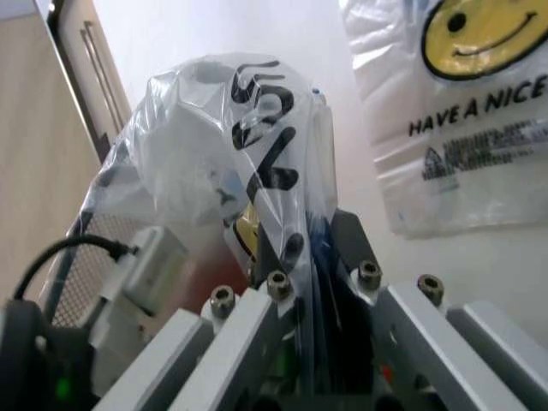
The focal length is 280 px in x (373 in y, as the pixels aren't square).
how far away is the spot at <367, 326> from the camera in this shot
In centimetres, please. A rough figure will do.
9
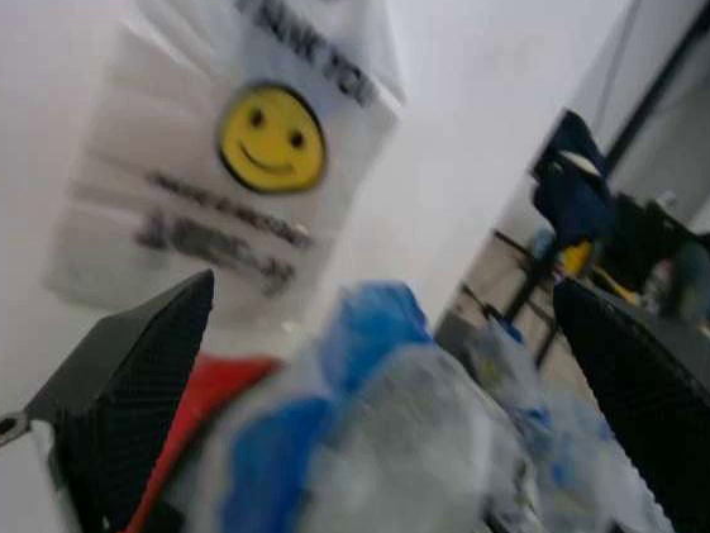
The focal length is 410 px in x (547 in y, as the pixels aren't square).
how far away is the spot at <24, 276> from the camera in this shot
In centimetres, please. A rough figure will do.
35
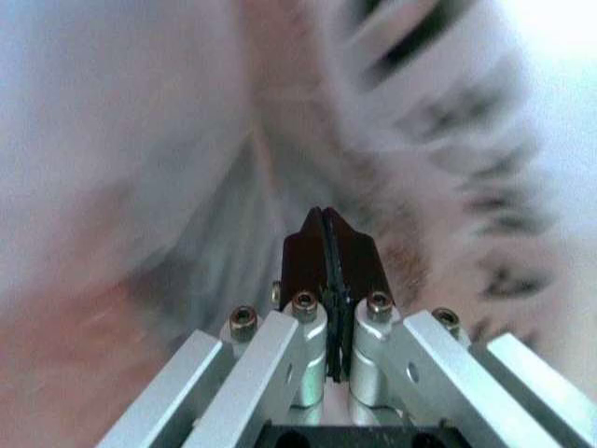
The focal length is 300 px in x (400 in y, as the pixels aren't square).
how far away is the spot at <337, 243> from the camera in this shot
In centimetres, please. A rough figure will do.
12
